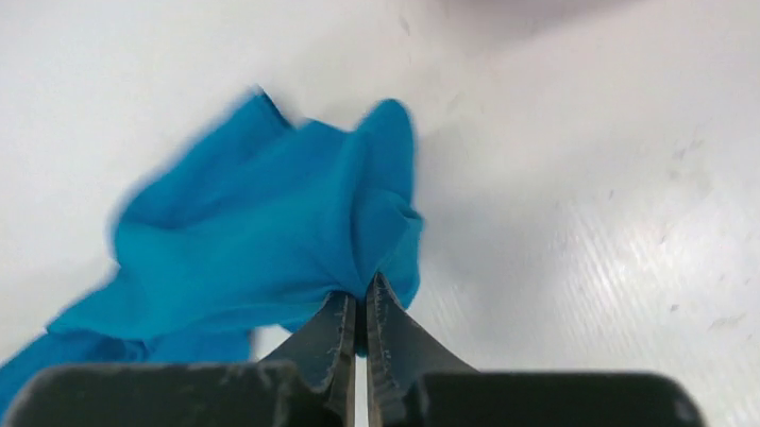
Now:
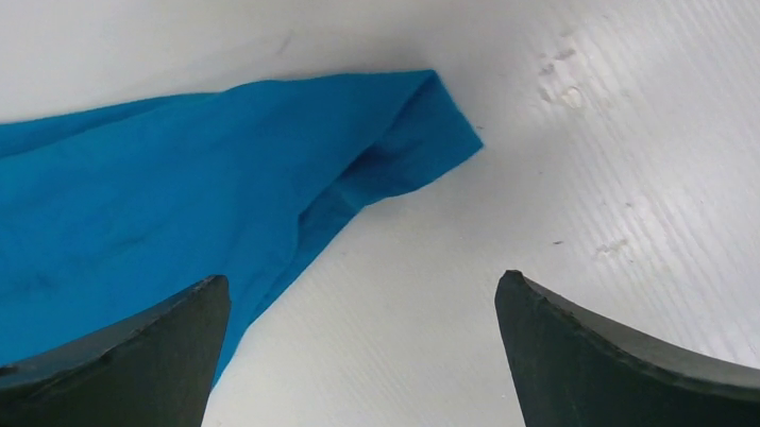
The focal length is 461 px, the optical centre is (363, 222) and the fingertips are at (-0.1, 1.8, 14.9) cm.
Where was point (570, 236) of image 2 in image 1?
[686, 302]
